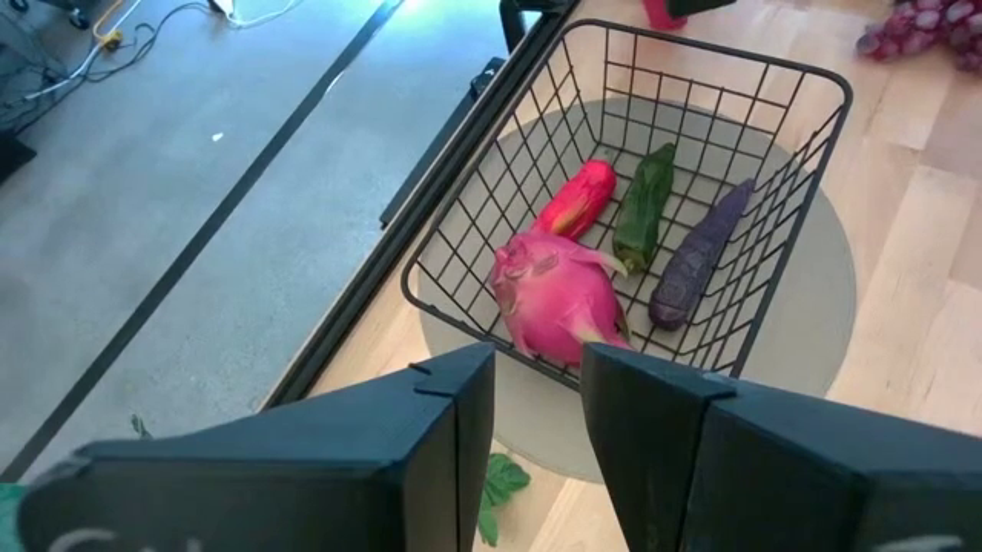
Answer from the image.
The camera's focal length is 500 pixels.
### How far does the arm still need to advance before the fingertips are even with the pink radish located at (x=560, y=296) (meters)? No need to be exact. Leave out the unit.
0.23

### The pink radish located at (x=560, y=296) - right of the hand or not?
Yes.

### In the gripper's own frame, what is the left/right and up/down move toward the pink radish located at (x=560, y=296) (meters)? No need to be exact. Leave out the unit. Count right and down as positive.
0.04, 0.08

